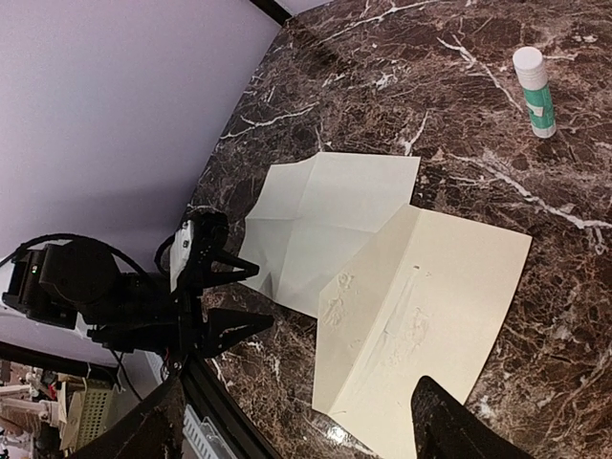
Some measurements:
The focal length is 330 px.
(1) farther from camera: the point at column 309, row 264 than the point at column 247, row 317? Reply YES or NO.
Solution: YES
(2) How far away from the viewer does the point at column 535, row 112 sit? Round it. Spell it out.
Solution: twenty centimetres
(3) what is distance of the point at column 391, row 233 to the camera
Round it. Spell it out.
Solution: thirty centimetres
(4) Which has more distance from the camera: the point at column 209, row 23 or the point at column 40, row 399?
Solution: the point at column 40, row 399
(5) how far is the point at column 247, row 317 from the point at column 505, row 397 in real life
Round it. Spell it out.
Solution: twenty-five centimetres
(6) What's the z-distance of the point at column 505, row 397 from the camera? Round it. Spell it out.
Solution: nineteen centimetres
